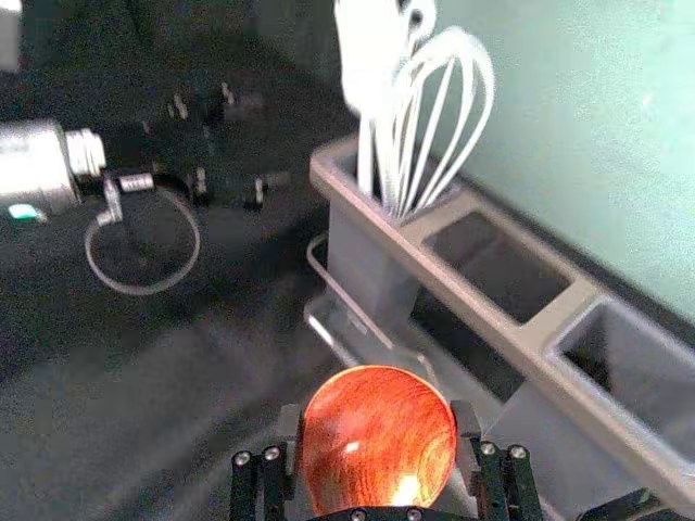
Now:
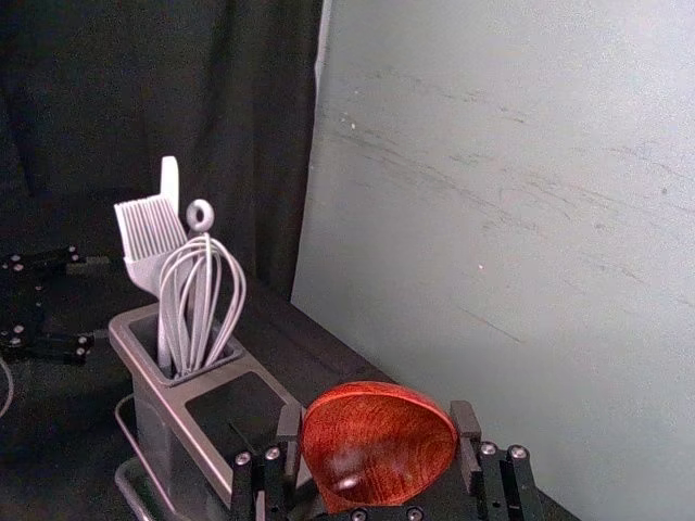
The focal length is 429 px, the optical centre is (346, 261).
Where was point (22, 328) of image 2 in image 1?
[204, 174]
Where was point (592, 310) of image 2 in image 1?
out of view
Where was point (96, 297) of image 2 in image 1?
[237, 148]
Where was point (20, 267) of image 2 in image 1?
[184, 113]
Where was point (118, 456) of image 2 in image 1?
[300, 297]
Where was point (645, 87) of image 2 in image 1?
out of view
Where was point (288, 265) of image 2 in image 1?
hidden
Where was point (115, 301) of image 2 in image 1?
[256, 150]
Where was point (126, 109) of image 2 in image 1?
out of view
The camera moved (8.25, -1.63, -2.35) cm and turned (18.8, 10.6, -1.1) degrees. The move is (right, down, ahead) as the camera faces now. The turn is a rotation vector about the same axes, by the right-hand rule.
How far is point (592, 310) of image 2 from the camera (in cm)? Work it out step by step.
Match in image 1: out of view, so can't triangulate
Depth by eye ≈ 61.8 cm
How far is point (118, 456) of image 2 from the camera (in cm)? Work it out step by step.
Match in image 1: (300, 297)
Lens distortion: small
Corrected for the turn = (300, 297) rotated by (-18.8, -10.6, 1.1) degrees = (206, 452)
Shift in x = 206 - 118 = 88 px
Pixels from centre = 206 - 346 = -140 px
Depth = (focal length · move right - pixels from centre · move ahead) / shift = (429 · 8.25 - (-140) · (-2.35)) / 88 = (3539.25 - 329) / 88 = 3210.25 / 88 = 36.5 cm
